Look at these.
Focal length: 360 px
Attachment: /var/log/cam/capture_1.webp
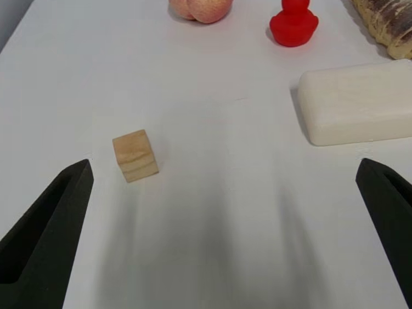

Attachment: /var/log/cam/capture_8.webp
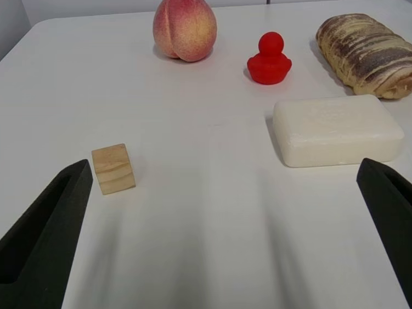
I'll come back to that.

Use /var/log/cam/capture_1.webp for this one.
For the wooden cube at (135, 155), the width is 2.6 cm.
